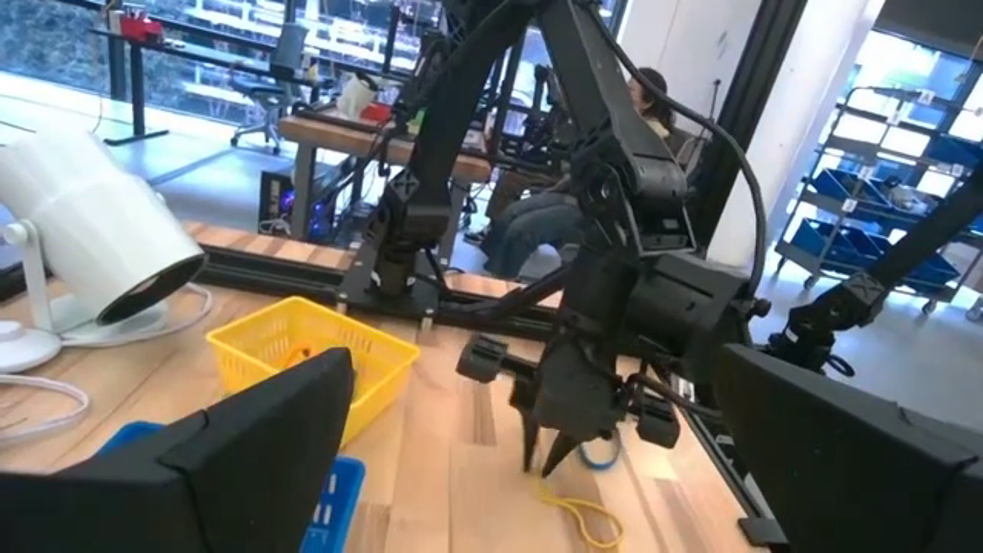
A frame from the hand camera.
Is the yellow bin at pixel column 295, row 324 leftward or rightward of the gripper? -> Looks like left.
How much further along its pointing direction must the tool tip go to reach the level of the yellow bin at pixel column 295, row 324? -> Approximately 36.2cm.
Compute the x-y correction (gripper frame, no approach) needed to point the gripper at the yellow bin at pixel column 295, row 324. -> Go 21.4cm to the left and 15.8cm down.
